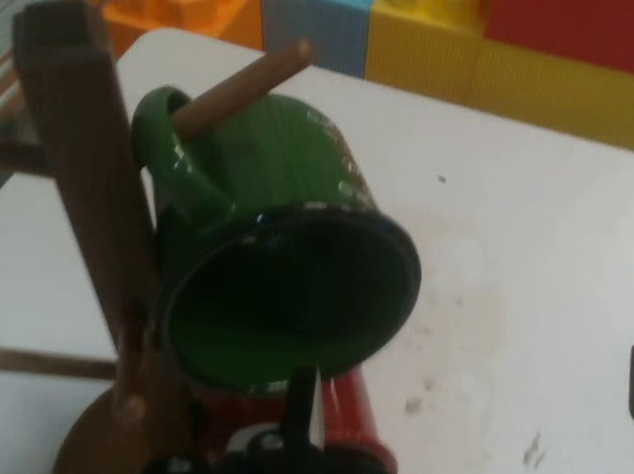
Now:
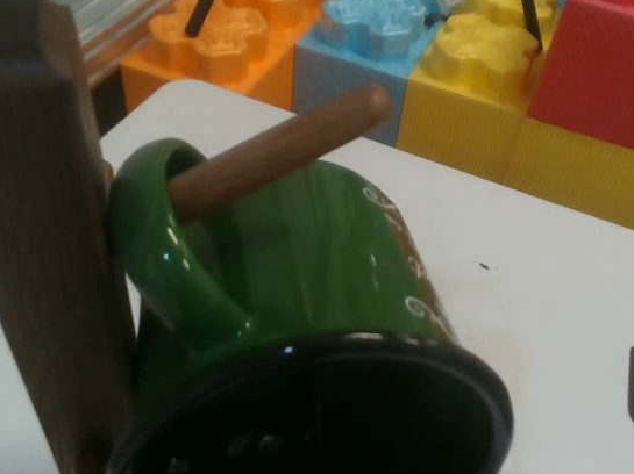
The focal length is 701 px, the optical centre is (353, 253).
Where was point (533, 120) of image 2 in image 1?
[490, 40]
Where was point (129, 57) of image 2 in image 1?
[106, 10]
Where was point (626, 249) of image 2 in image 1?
[567, 153]
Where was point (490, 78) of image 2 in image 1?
[447, 3]
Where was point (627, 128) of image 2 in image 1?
[576, 42]
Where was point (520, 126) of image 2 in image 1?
[478, 47]
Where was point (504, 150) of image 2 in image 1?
[465, 72]
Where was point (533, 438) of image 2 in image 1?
[486, 317]
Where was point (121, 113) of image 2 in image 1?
hidden
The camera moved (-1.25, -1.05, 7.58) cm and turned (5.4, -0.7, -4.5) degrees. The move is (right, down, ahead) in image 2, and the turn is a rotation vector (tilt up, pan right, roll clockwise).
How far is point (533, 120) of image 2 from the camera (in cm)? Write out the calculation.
Match in image 1: (490, 40)
Lens distortion: small
Corrected for the turn = (490, 40) rotated by (-5.4, 0.7, 4.5) degrees = (509, 121)
Parallax in x = 509 - 533 = -24 px
Pixels from centre = 509 - 353 = 156 px
Depth = (focal length × move right - pixels from centre × move ahead) / parallax = (701 × (-1.25) - 156 × 7.58) / (-24) = (-876.25 - 1182.48) / (-24) = -2058.73 / (-24) = 85.8 cm
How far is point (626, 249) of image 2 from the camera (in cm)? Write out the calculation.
Match in image 1: (567, 153)
Lens distortion: small
Corrected for the turn = (567, 153) rotated by (-5.4, 0.7, 4.5) degrees = (579, 237)
Parallax in x = 579 - 626 = -47 px
Pixels from centre = 579 - 353 = 226 px
Depth = (focal length × move right - pixels from centre × move ahead) / parallax = (701 × (-1.25) - 226 × 7.58) / (-47) = (-876.25 - 1713.08) / (-47) = -2589.33 / (-47) = 55.1 cm
